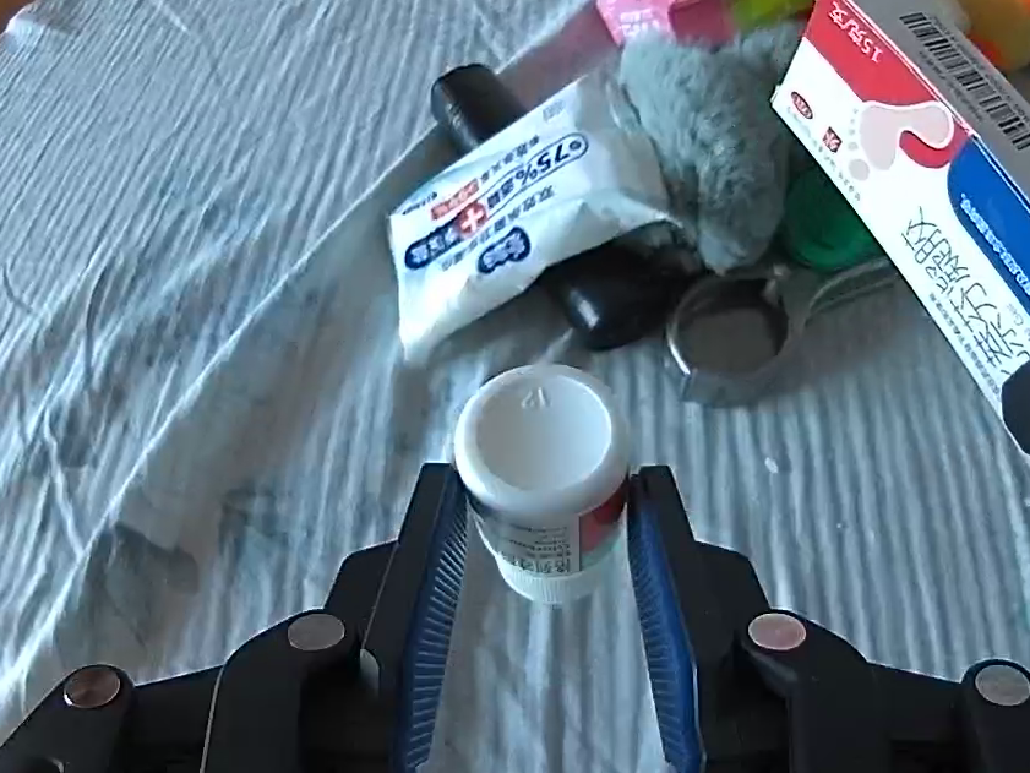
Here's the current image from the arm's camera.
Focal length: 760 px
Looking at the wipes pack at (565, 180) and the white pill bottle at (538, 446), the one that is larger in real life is the wipes pack.
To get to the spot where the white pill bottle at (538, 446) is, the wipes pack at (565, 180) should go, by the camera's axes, 0.007 m to the left, 0.059 m down and 0.133 m back.
